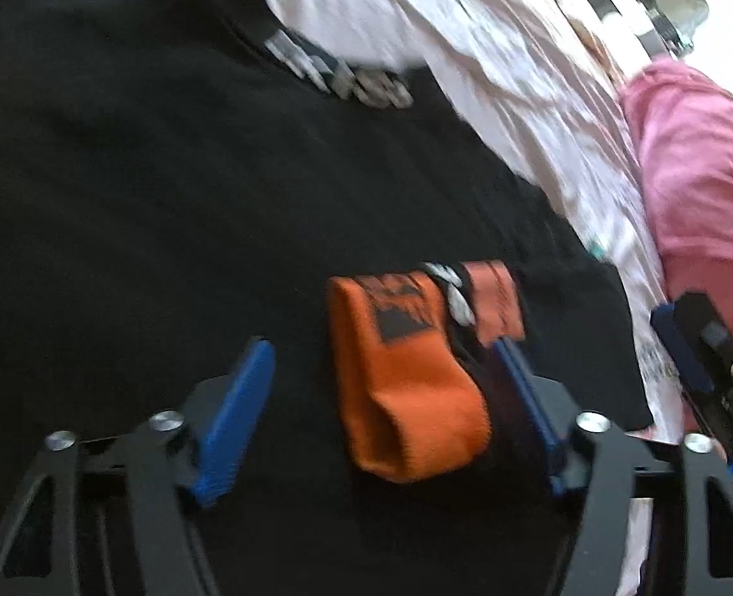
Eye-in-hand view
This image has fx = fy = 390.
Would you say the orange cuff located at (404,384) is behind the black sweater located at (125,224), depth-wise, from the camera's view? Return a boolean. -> true
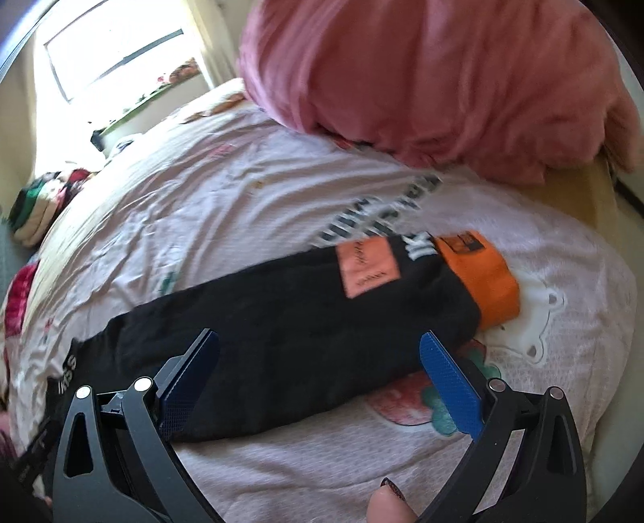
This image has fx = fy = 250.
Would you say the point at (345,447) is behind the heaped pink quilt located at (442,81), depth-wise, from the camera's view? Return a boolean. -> false
